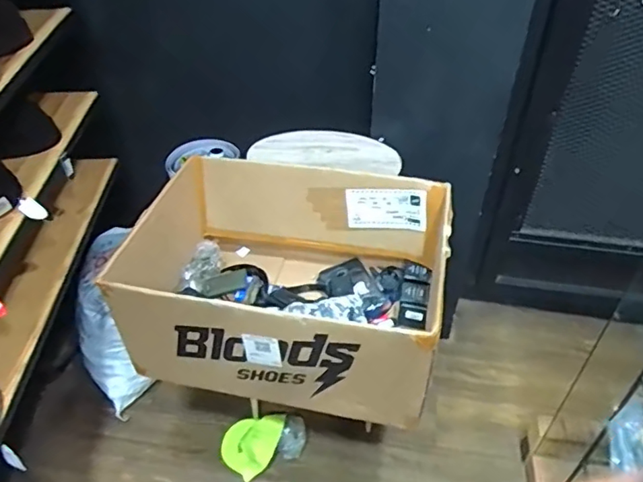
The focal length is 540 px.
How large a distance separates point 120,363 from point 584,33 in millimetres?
1580

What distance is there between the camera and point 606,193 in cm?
155.1

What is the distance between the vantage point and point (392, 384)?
107.7 centimetres

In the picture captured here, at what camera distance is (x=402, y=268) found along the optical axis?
1459 millimetres

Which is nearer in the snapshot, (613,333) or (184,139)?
(613,333)

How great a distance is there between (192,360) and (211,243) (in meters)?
0.412

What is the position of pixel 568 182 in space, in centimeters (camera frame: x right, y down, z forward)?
(72.0, -17.0, 156.2)

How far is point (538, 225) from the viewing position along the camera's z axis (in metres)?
1.675

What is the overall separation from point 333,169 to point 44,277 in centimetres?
76.9

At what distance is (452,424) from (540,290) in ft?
1.805

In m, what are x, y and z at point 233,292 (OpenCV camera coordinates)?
(-0.228, 0.133, 1.389)

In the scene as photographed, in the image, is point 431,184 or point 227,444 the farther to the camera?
point 227,444

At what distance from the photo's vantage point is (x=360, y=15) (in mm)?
1704

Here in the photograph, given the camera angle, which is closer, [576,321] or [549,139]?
[549,139]

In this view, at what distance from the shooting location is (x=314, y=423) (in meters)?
1.565

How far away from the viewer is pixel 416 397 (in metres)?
1.093

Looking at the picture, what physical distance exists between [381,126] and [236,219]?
1.631ft

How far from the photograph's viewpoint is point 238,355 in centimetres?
113.8

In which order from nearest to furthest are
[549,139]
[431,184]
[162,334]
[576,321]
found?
1. [162,334]
2. [431,184]
3. [549,139]
4. [576,321]

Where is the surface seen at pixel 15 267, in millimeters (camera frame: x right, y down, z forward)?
(-746, 65, 1309)

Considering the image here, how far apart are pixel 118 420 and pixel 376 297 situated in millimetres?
911

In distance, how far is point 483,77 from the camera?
123.7cm

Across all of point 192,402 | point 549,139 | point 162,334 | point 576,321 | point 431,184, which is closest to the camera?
point 162,334
